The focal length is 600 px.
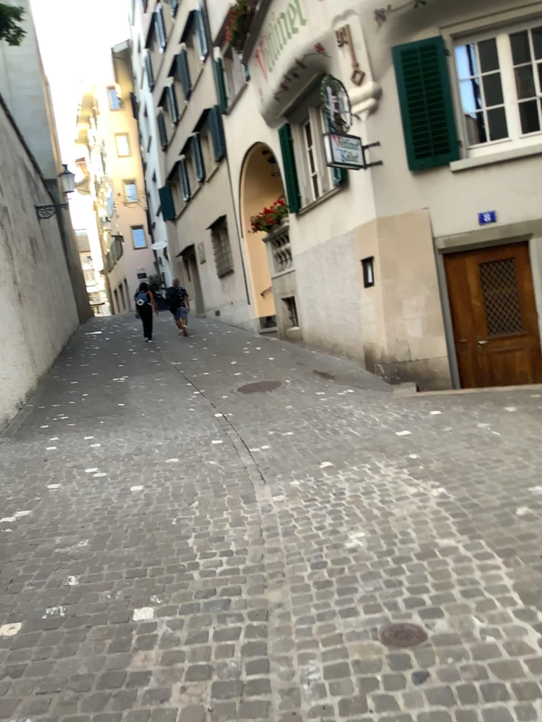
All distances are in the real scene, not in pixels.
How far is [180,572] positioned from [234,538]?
47 centimetres

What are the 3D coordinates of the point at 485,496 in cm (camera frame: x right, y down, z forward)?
(128, 85, 357)

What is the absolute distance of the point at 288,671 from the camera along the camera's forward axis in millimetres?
2176

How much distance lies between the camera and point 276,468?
474 cm

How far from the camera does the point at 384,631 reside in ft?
7.45

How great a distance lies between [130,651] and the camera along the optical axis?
2.38 m

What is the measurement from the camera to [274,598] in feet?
8.82

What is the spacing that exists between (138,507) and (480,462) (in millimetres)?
2438

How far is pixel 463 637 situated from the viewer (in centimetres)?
217

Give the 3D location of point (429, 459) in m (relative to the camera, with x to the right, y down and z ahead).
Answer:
(1.19, 0.80, 4.48)

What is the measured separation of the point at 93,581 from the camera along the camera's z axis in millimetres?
3039

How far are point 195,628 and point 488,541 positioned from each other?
4.81 ft

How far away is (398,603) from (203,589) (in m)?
0.93

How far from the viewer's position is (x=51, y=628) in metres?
2.60

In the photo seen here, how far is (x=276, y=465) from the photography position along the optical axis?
15.8ft

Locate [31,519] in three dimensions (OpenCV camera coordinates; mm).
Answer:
(-1643, 1143, 4125)
